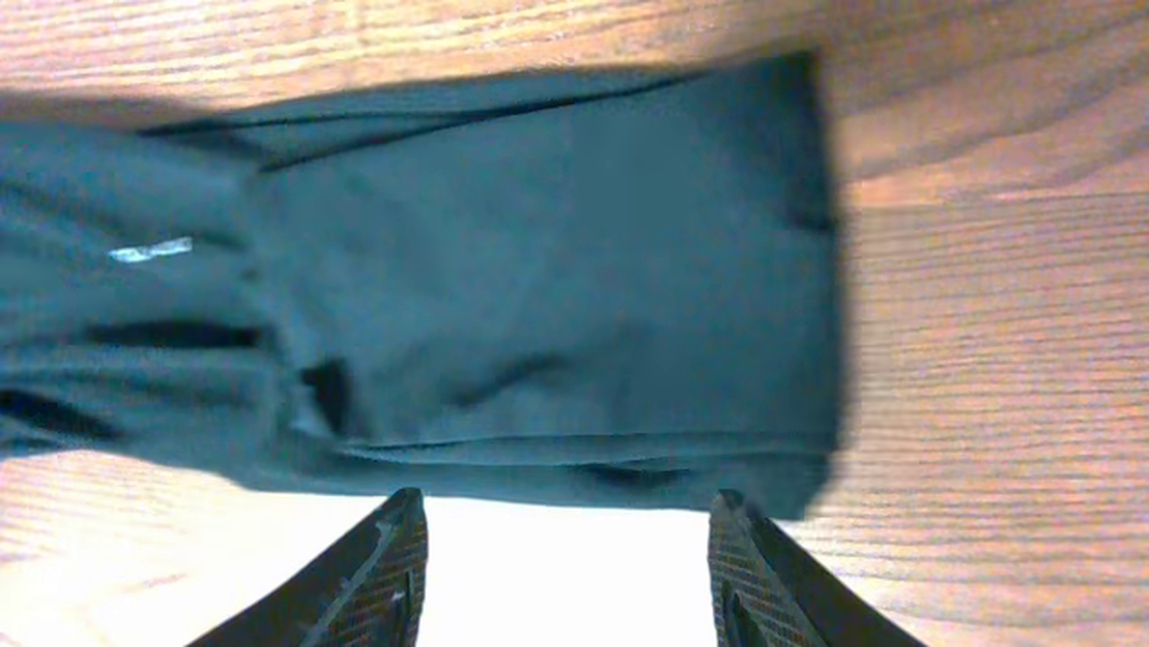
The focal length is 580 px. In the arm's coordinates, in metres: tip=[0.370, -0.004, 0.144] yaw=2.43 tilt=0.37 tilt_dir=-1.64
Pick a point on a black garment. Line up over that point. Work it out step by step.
Black garment: at (469, 288)
Spot straight below the gripper: (653, 357)
Offset right in the image ≈ -0.080 m
Offset up in the image ≈ 0.026 m
Image right, in the arm's axes = (cos(yaw), sin(yaw)) = (cos(2.43), sin(2.43)) = (-0.757, 0.653)
Image up, in the arm's axes = (-sin(yaw), cos(yaw)) = (-0.653, -0.757)
Move = offset right * image right + offset up * image up = -0.080 * (-0.757, 0.653) + 0.026 * (-0.653, -0.757) = (0.044, -0.072) m
Target = tip + move = (0.370, -0.004) + (0.044, -0.072) = (0.414, -0.076) m
Distance to move = sqrt(0.044^2 + (-0.072)^2) = 0.084 m
Lined up already (within 0.02 m)? 0.084 >= 0.02, so no
